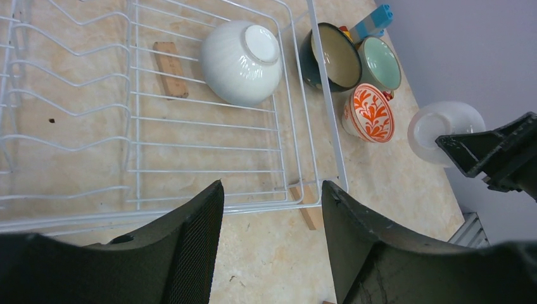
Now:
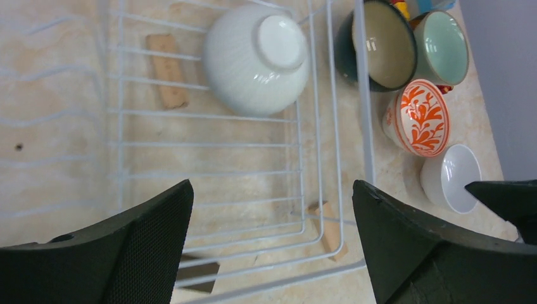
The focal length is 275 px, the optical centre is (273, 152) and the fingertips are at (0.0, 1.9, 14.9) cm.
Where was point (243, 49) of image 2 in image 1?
[234, 47]
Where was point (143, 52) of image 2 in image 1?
[152, 53]
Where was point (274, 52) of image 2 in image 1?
[257, 50]
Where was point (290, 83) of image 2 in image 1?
[269, 75]
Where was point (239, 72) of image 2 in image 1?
[231, 65]
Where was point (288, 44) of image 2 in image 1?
[266, 45]
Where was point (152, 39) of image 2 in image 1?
[159, 45]
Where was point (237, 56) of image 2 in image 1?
[229, 53]
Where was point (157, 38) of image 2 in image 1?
[162, 44]
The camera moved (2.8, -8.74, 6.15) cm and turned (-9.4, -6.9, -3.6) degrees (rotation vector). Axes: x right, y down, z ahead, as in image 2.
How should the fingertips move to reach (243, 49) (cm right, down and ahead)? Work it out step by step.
Match in image 1: (234, 47)
Lens distortion: small
Corrected for the turn = (234, 47) rotated by (9.4, 6.9, 3.6) degrees = (274, -9)
Disparity in y = -9 - 49 = -58 px
Pixels from centre = -9 - 152 = -161 px
Depth = (focal length * move down - pixels from centre * move ahead) / disparity = (275 * (-8.74) - (-161) * 6.15) / (-58) = (-2403.5 - (-990.15)) / (-58) = -1413.35 / (-58) = 24.4 cm
Right of the camera = (x - centre x) * depth / focal length = (243 - 273) * 24.4 / 275 = -2.7 cm
Down from the camera = (y - centre y) * depth / focal length = (49 - 152) * 24.4 / 275 = -9.1 cm
From the fingertips = (right, down, depth) - fingertips = (-2.7, -9.1, 24.4) - (0.0, 1.9, 14.9) = (-2.7, -11.0, 9.5) cm
Between the fingers? no
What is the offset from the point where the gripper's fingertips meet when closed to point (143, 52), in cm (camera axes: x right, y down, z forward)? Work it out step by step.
Match in image 1: (152, 53)
Lens distortion: small
Corrected for the turn = (152, 53) rotated by (9.4, 6.9, 3.6) degrees = (190, -3)
Disparity in y = -3 - 52 = -55 px
Pixels from centre = -3 - 152 = -155 px
Depth = (focal length * move down - pixels from centre * move ahead) / disparity = (275 * (-8.74) - (-155) * 6.15) / (-55) = (-2403.5 - (-953.25)) / (-55) = -1450.25 / (-55) = 26.4 cm
Right of the camera ≈ -12.6 cm
Down from the camera ≈ -9.7 cm
From the fingertips = (right, down, depth) - fingertips = (-12.6, -9.7, 26.4) - (0.0, 1.9, 14.9) = (-12.6, -11.6, 11.5) cm
Between the fingers? no
